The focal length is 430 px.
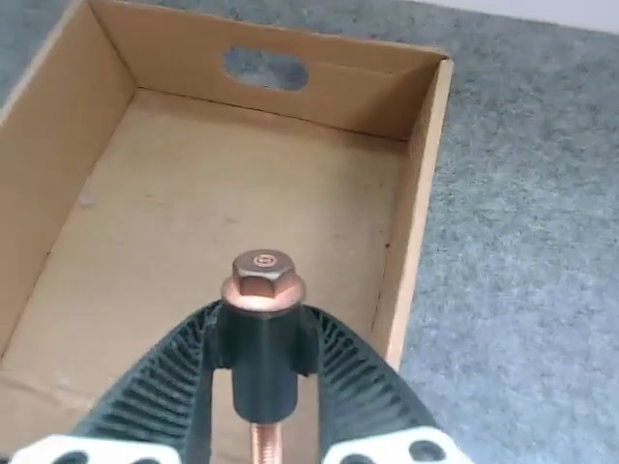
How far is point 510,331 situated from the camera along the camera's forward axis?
0.21m

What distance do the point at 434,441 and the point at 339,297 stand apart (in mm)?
139

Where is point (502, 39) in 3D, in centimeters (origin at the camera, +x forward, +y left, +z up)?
(26.7, -11.3, 11.8)

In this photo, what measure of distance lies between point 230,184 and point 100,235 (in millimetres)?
75

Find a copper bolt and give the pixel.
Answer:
(264, 275)

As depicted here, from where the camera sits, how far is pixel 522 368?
20.1 cm

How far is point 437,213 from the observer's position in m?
0.23

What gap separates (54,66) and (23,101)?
0.03m

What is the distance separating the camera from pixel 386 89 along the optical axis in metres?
0.21

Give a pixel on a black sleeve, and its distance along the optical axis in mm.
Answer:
(264, 362), 113 mm

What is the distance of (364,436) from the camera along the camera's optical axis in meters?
0.08

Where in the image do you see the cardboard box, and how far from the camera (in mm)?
(418, 184), 165 mm

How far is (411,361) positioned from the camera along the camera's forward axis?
205 mm

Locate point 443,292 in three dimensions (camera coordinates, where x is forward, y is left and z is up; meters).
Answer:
(0.215, -0.062, -0.030)

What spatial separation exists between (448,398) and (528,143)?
0.468ft

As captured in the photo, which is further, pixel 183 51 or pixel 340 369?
pixel 183 51

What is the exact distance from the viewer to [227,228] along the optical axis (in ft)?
0.77

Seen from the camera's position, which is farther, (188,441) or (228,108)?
(228,108)

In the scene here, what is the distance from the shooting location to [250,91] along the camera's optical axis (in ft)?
0.81

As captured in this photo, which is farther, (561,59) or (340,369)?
(561,59)
